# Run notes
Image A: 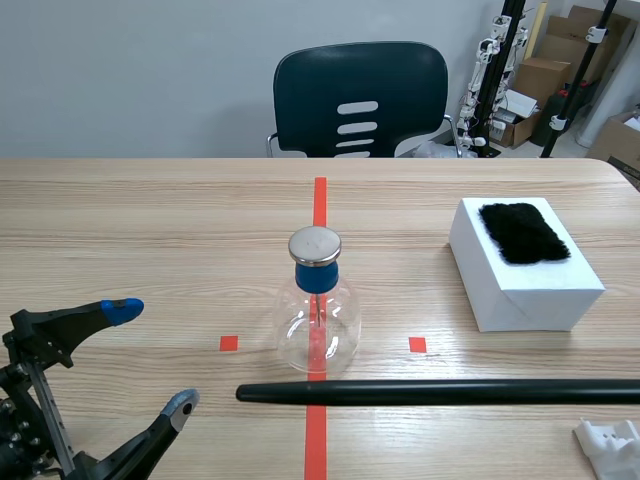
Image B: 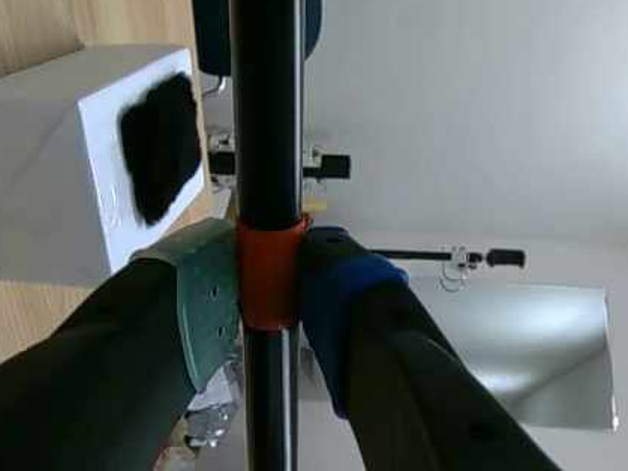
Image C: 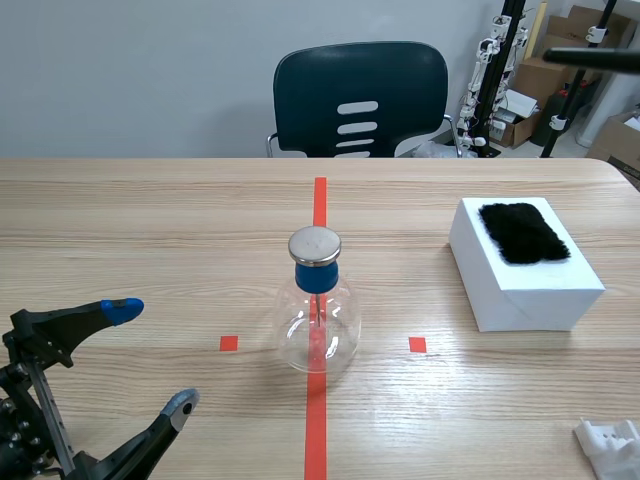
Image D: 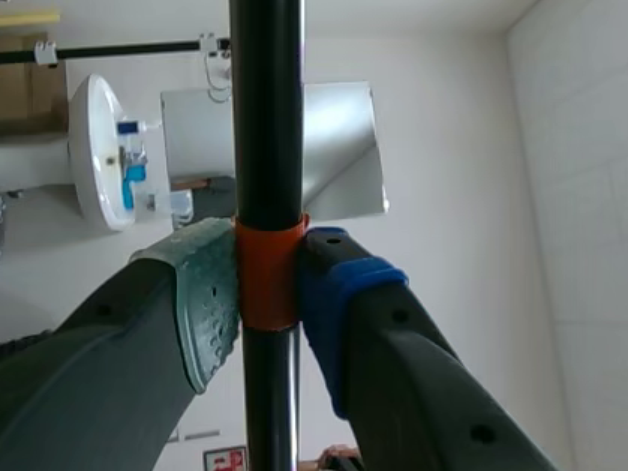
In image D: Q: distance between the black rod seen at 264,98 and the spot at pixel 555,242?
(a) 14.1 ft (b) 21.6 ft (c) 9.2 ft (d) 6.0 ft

(c) 9.2 ft

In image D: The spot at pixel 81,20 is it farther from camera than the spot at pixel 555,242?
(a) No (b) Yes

(a) No

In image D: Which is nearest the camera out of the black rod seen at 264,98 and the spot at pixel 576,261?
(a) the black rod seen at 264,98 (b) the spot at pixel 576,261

(a) the black rod seen at 264,98

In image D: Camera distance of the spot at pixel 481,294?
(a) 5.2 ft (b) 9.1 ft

(b) 9.1 ft

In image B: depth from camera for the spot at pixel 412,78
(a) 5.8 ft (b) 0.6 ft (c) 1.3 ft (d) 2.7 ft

(a) 5.8 ft

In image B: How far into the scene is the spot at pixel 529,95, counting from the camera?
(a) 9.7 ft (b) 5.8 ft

(b) 5.8 ft

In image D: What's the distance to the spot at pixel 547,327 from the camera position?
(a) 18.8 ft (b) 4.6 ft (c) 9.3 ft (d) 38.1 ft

(c) 9.3 ft

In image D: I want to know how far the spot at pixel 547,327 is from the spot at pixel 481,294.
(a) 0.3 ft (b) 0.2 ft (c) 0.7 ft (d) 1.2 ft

(d) 1.2 ft

